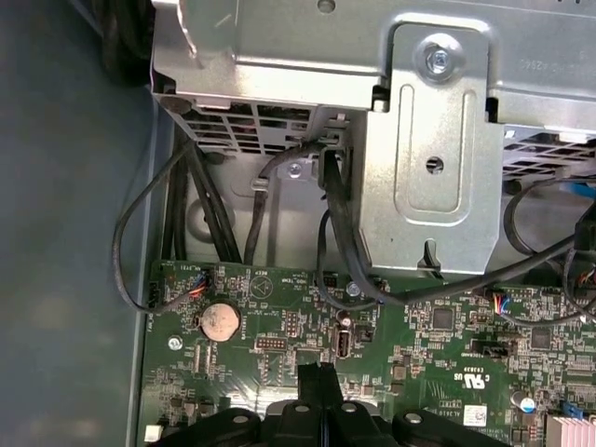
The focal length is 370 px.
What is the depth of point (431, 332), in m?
0.206
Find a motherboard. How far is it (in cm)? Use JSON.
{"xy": [230, 348], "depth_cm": 20.0}
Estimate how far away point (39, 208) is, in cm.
10.3
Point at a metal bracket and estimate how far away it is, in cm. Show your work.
Position in the image: (426, 185)
Edges: (423, 248), (432, 26)
Size in pixels = √((432 − 423)² + (248 − 26)²) = 222 px
Real size ≈ 7.6 cm
Depth = focal length × real size / size in pixels = 370 × 7.6 / 222 = 12.7 cm
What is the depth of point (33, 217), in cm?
10.1
